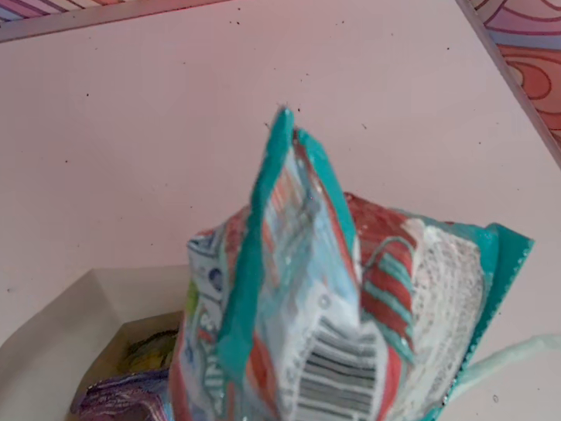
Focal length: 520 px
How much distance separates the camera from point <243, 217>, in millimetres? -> Point <243, 217> sits about 102 millimetres away.
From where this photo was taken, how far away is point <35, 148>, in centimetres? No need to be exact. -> I'd say 46 centimetres.
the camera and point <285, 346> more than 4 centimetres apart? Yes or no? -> yes
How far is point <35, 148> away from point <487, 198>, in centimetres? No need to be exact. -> My estimate is 44 centimetres.
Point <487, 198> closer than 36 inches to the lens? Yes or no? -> yes
